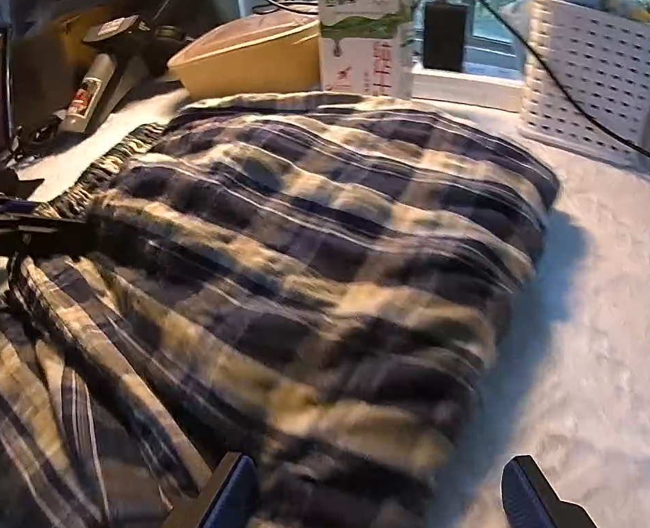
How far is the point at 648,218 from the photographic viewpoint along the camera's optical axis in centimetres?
20.8

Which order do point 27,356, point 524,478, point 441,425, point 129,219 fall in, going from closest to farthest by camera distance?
point 524,478 < point 441,425 < point 27,356 < point 129,219

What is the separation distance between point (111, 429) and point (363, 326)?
0.293ft

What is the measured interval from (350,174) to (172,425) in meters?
0.123

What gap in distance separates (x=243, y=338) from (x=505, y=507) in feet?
0.322

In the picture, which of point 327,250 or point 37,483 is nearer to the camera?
point 37,483

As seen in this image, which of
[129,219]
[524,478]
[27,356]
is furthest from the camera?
[129,219]

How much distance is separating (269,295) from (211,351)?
2.8 centimetres

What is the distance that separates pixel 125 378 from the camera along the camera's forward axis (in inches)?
5.01

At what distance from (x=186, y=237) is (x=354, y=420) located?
3.89 inches

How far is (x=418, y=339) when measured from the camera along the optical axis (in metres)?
0.128

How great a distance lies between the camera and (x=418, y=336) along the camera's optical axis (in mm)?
128

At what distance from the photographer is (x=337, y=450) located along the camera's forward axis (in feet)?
0.345

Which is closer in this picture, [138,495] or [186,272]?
[138,495]

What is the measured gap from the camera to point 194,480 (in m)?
0.108

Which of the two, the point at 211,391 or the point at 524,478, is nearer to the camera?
the point at 524,478

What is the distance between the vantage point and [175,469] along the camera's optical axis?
11.1 centimetres

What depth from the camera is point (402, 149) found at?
19.6 cm

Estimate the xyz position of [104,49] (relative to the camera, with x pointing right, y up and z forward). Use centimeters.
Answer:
(-24.5, 24.8, 37.9)

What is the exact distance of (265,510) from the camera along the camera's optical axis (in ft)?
0.327

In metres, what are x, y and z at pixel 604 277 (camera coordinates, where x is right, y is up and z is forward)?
(0.133, -0.001, 0.172)

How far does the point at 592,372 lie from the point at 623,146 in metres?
0.210

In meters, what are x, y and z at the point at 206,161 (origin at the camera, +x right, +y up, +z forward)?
(-0.055, 0.049, 0.188)
